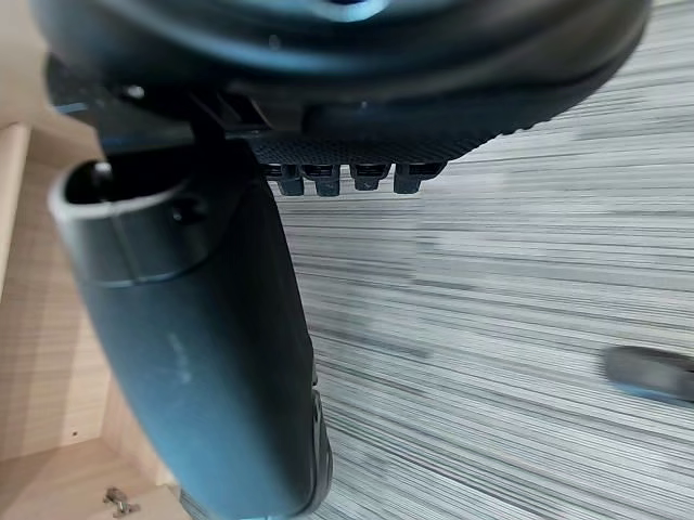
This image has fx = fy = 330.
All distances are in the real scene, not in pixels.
Euclidean distance the spot at 513,232 to the spot at 381,458 = 49.2 cm
the spot at 513,232 distance from lens = 56.3 cm
measured depth of the spot at 66,168 = 73.8 cm
the spot at 142,102 or the spot at 376,281 in front = The spot at 142,102
lens-to-spot at 323,299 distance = 76.0 cm
straight-line distance the spot at 497,111 to the spot at 376,281 = 64.3 cm
further back: the spot at 497,111 or the spot at 381,458 = The spot at 381,458
